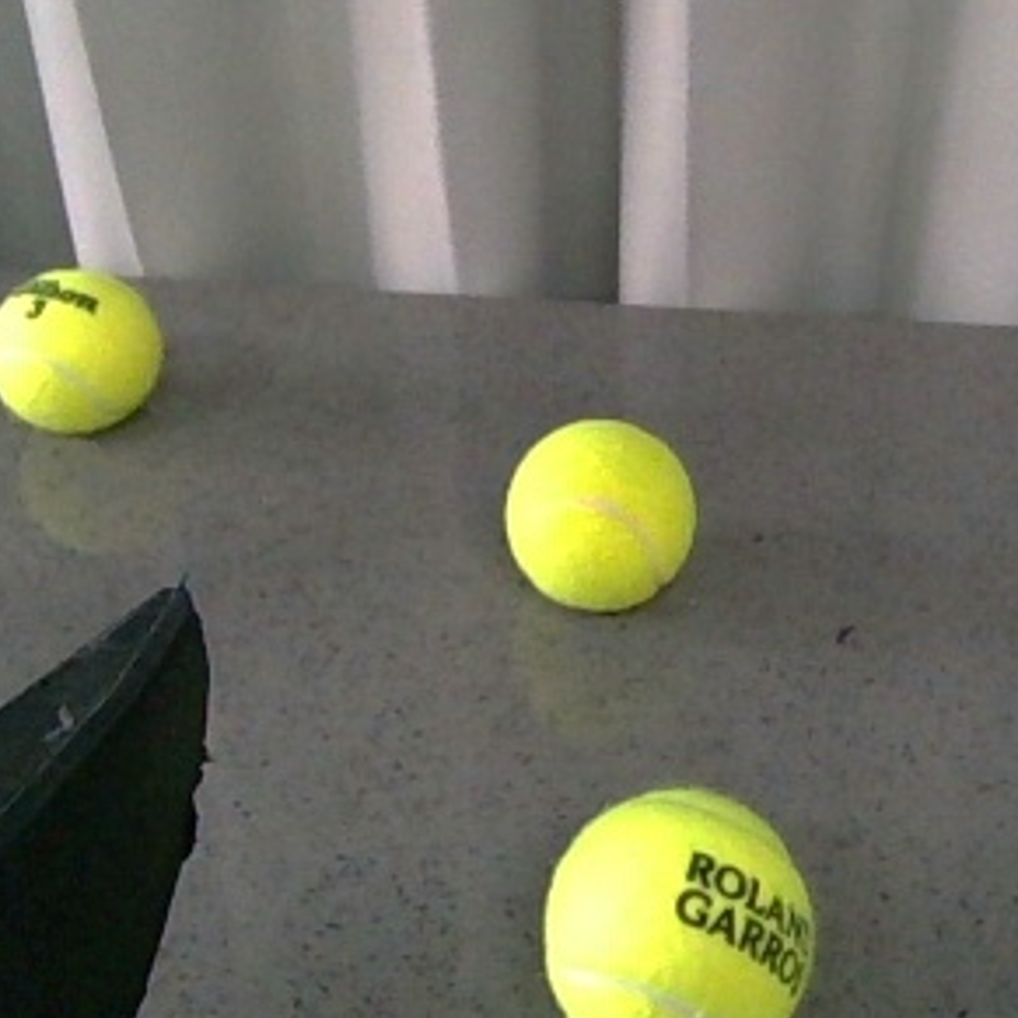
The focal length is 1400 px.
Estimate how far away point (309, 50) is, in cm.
68.2
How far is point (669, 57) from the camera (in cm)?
62.7
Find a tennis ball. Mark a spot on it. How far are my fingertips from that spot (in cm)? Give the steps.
Where the fingertips would meet: at (761, 637), depth ≈ 10.0 cm
Tennis ball: at (676, 921), depth ≈ 32.3 cm
Ahead = object depth - fingertip depth = 32.3 - 10.0 = 22.3 cm
Right of the fingertips ≈ -0.2 cm
Down from the fingertips ≈ 11.6 cm
Total distance = √(ahead² + right² + down²) = √(22.3² + (-0.2)² + 11.6²) = 25.1 cm
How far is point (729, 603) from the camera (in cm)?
50.9
